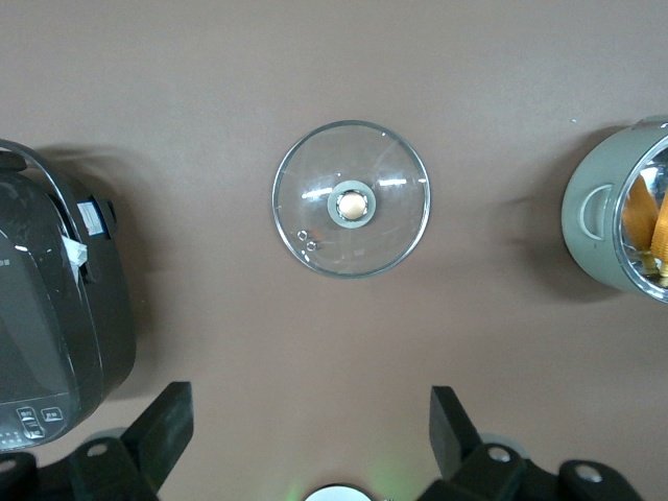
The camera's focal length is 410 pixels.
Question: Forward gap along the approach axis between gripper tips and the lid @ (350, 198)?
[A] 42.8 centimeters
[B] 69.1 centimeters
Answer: A

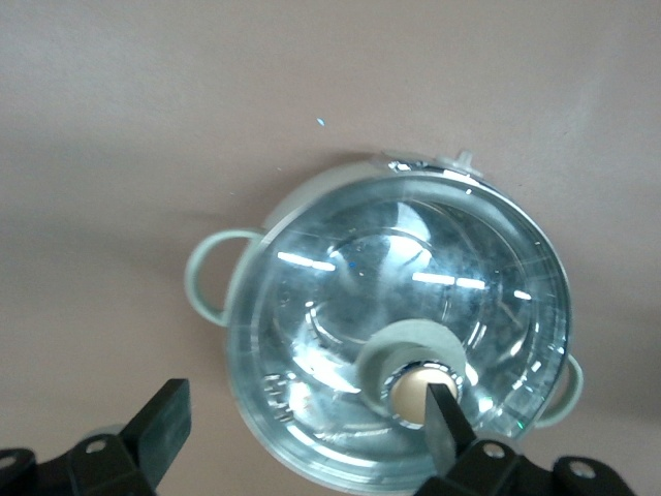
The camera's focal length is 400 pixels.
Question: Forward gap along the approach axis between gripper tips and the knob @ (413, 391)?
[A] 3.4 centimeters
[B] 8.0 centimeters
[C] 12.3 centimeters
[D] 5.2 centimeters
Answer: D

